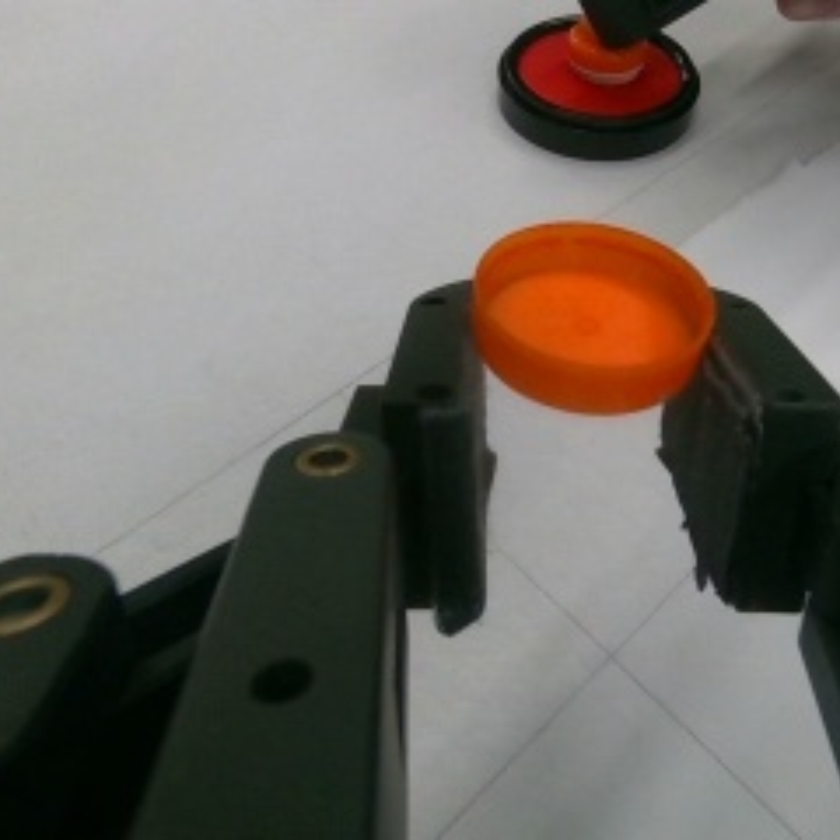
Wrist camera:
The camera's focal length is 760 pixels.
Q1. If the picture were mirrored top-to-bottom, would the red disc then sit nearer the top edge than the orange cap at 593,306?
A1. No

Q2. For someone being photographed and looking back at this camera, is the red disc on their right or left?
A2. Left

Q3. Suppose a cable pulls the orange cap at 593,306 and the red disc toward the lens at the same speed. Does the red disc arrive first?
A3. No

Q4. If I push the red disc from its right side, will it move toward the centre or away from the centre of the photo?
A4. Toward the centre

